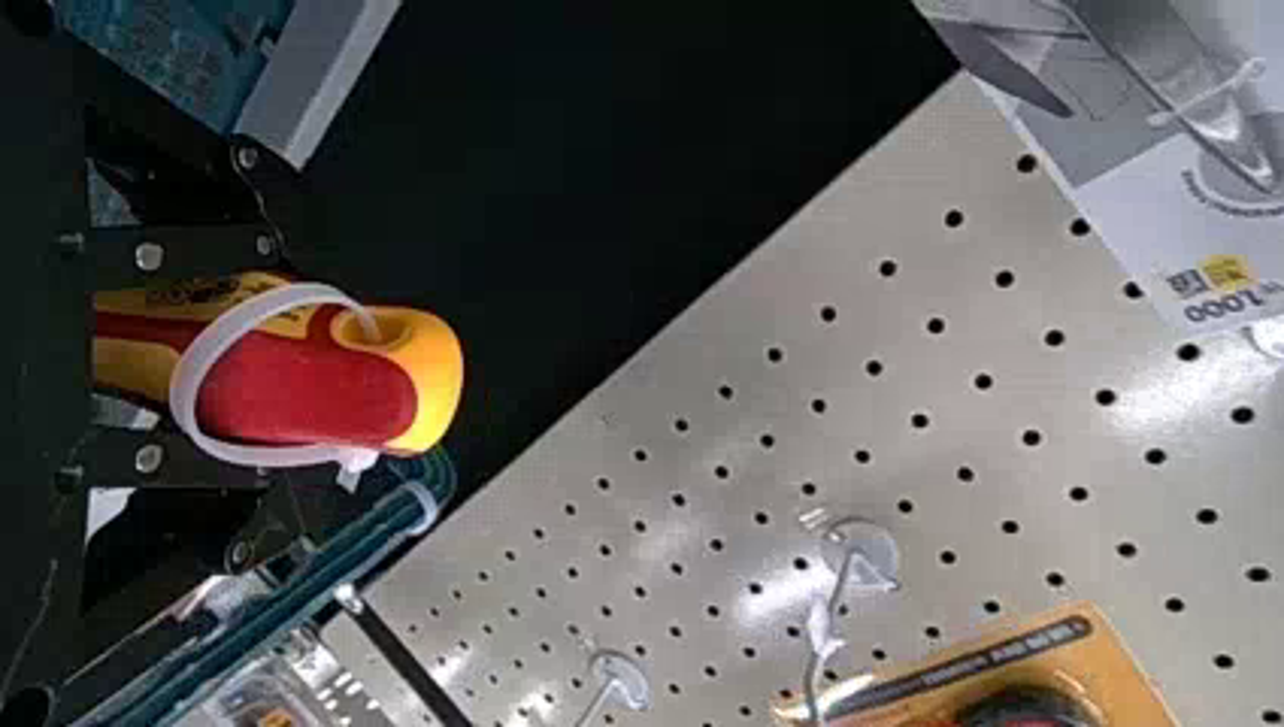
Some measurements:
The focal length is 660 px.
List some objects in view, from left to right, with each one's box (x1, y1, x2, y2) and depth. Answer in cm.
1. metal pegboard hook: [802, 518, 899, 727]; 29.4 cm
2. white cardboard package: [915, 0, 1284, 333]; 15.8 cm

